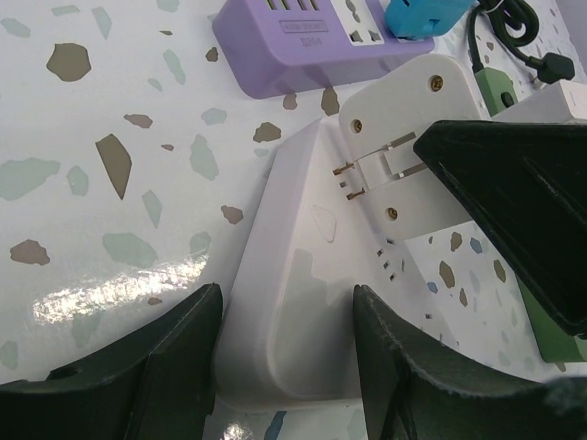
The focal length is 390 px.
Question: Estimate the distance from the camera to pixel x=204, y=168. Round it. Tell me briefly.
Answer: 18 cm.

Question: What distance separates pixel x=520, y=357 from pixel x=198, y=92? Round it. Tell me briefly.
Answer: Around 29 cm, point to point.

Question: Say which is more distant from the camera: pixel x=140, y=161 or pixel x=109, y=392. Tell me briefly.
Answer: Pixel x=140, y=161.

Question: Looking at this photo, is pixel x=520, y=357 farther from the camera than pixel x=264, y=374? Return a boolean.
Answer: True

